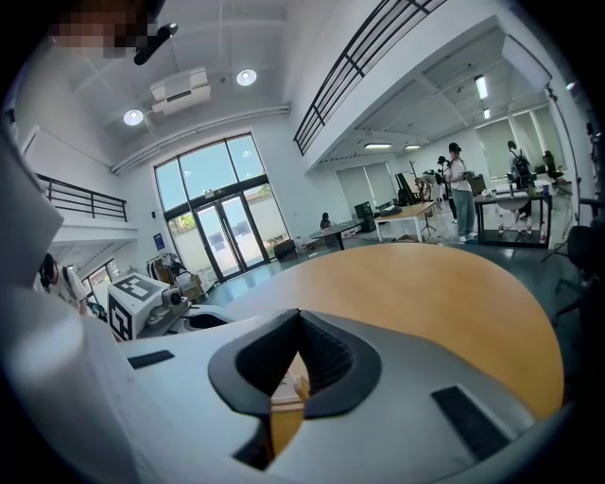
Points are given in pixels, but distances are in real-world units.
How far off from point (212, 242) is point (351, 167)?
523.9 cm

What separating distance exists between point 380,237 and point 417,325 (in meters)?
2.969

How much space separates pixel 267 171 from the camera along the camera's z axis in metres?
3.876

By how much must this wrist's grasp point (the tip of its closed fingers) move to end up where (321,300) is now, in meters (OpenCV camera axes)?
(0.075, 0.121, 0.306)

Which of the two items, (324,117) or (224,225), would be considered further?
(224,225)

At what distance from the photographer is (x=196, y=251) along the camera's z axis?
3.640m

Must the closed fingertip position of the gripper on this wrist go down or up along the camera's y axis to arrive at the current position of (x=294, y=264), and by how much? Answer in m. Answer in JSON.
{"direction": "down", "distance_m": 0.457}

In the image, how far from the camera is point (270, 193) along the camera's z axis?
4160 mm

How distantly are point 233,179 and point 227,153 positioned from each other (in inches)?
35.39

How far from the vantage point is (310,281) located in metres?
0.569

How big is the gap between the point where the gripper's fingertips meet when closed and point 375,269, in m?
0.422

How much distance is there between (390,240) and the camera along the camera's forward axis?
114.60 inches

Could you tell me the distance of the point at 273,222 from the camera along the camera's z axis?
13.869ft

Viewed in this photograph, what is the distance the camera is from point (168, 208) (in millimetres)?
3274

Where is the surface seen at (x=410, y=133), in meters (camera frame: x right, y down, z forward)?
(3.353, -3.291, 3.017)

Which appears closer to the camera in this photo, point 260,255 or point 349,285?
point 349,285

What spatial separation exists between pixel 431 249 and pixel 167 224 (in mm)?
5257

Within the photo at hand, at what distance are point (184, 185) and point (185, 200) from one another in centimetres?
47.1

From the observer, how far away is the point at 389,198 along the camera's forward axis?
17.461ft

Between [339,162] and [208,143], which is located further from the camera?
[339,162]

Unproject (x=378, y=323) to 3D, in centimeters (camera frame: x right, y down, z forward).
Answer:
(15.9, 16.3, 24.3)

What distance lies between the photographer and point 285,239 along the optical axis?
4350mm

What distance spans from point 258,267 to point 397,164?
270.35 inches

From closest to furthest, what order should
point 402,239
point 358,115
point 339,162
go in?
point 358,115 → point 402,239 → point 339,162

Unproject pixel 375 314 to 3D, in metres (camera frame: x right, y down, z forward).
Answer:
(0.166, 0.155, 0.270)

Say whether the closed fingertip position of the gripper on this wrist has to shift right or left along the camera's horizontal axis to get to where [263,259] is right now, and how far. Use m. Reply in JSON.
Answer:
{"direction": "left", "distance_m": 1.078}

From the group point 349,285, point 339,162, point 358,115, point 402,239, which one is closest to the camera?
point 349,285
